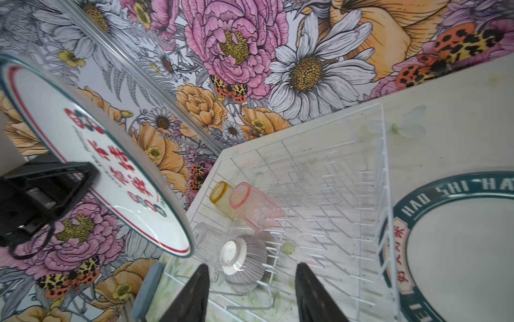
Work out how far the rack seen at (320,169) is from the camera's viewpoint. Write numbers in words.
Answer: forty-four centimetres
can u tell if the rack is left or right of gripper
Answer: right
